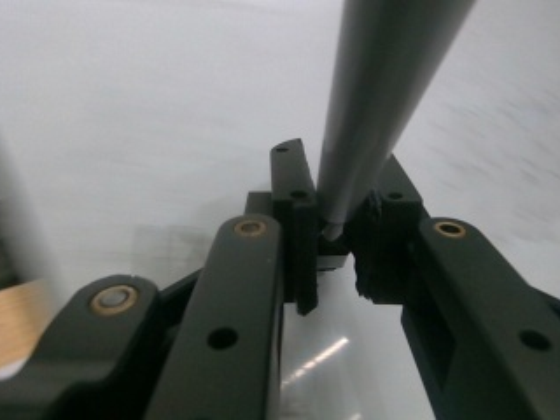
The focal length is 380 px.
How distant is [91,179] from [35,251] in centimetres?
2.2

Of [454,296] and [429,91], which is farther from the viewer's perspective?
[429,91]

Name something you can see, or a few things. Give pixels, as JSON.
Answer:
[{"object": "grey marker", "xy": [378, 97]}]

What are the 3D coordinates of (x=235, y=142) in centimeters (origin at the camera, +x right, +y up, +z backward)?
(-1.4, 2.2, -12.5)

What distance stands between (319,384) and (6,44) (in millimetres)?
129

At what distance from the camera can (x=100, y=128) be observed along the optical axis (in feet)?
0.36

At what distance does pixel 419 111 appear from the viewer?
16.7 cm

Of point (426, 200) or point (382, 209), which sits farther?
point (426, 200)

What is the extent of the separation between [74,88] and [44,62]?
1.0 cm

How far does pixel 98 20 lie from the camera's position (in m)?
0.12

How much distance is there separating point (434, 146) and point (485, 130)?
0.04m

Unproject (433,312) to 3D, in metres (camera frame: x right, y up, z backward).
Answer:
(0.031, -0.021, -0.076)

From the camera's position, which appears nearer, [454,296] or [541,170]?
[454,296]

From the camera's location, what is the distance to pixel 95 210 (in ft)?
0.34

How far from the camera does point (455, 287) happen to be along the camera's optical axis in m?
0.06

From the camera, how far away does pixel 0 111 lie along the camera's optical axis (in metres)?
0.10

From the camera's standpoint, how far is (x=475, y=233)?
7.7 cm

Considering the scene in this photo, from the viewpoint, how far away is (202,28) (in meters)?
0.13
